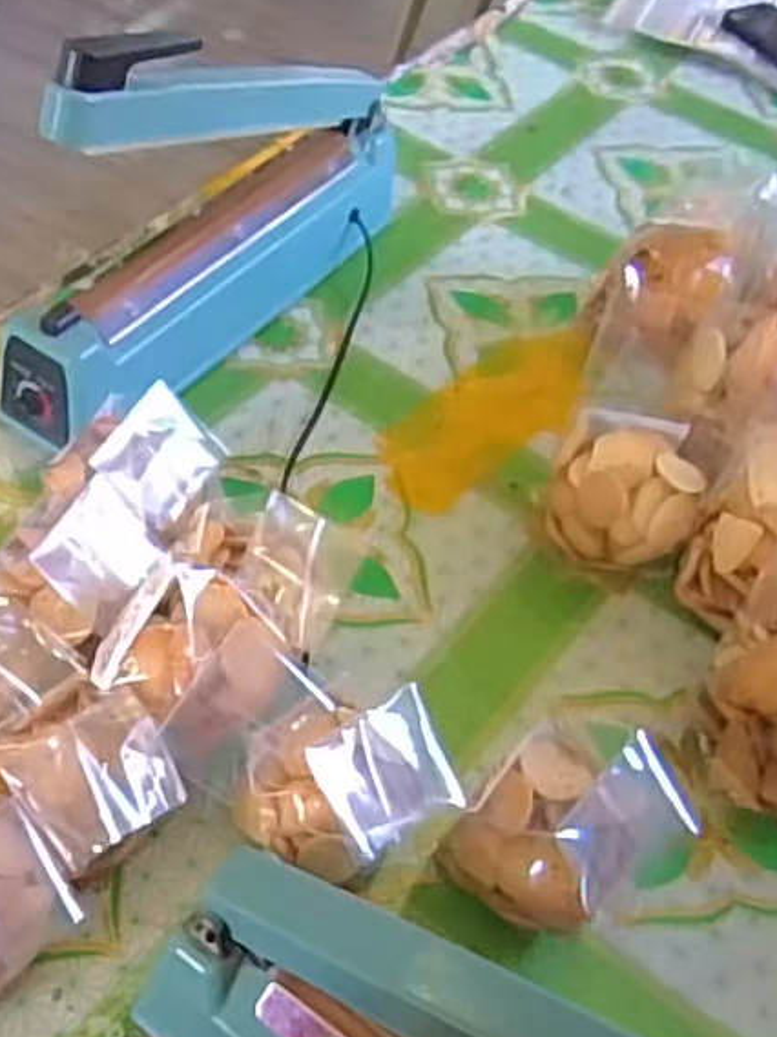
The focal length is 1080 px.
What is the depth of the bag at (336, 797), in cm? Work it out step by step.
Edges: (245, 841), (440, 742)
True span ≈ 11.1 cm
Apparent span = sqrt((440 - 245)^2 + (841 - 742)^2) = 219 px
Depth = focal length * true span / apparent span = 1080 * 11.1 / 219 = 54.7 cm
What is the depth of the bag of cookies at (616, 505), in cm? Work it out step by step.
Edges: (543, 499), (708, 499)
True span ≈ 10.7 cm
Apparent span = 708 - 543 = 165 px
Depth = focal length * true span / apparent span = 1080 * 10.7 / 165 = 70.0 cm
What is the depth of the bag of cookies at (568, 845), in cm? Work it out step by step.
Edges: (447, 879), (651, 736)
True span ≈ 12.5 cm
Apparent span = sqrt((651 - 447)^2 + (879 - 736)^2) = 249 px
Depth = focal length * true span / apparent span = 1080 * 12.5 / 249 = 54.2 cm
